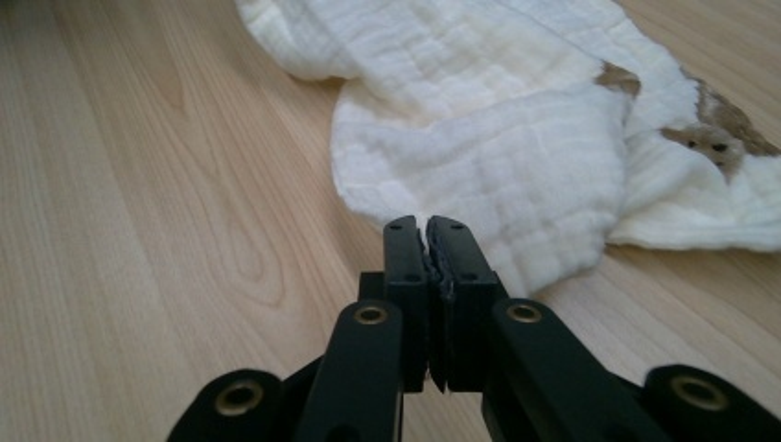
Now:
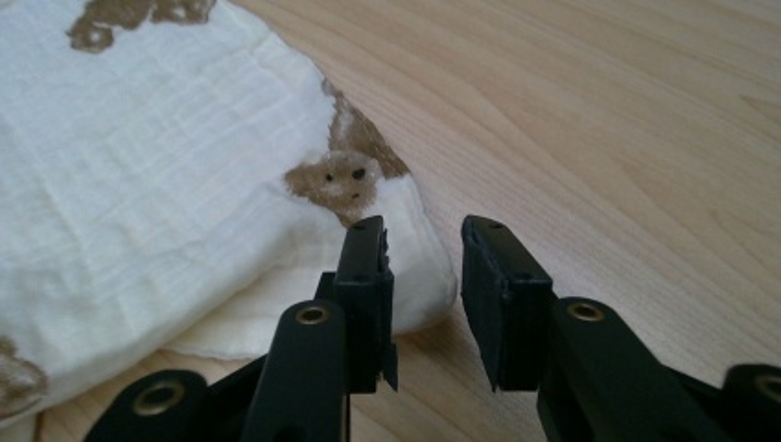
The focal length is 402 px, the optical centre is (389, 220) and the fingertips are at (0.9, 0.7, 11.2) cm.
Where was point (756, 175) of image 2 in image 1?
out of view
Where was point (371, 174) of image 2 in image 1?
[733, 150]
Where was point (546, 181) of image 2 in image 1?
out of view
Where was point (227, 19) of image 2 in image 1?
[584, 1]
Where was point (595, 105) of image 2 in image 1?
out of view
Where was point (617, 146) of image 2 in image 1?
out of view
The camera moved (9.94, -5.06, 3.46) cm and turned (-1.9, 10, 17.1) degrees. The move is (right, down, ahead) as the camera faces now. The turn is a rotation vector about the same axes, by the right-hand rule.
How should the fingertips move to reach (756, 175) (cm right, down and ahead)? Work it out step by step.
Same point in image 1: out of view, so can't triangulate
Depth by eye ≈ 13.9 cm
Right of the camera = (x - centre x) * depth / focal length = (756 - 389) * 13.9 / 402 = 12.7 cm
Down from the camera = (y - centre y) * depth / focal length = (175 - 220) * 13.9 / 402 = -1.6 cm
From the fingertips = (right, down, depth) - fingertips = (12.7, -1.6, 13.9) - (0.9, 0.7, 11.2) = (11.8, -2.3, 2.7) cm
If I closed now, would that point be between the fingertips? no
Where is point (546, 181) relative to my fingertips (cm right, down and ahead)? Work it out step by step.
Same point in image 1: out of view, so can't triangulate
Depth by eye ≈ 14.3 cm
Right of the camera = (x - centre x) * depth / focal length = (546 - 389) * 14.3 / 402 = 5.6 cm
Down from the camera = (y - centre y) * depth / focal length = (181 - 220) * 14.3 / 402 = -1.4 cm
From the fingertips = (right, down, depth) - fingertips = (5.6, -1.4, 14.3) - (0.9, 0.7, 11.2) = (4.7, -2.1, 3.1) cm
If I closed now, would that point be between the fingertips? no
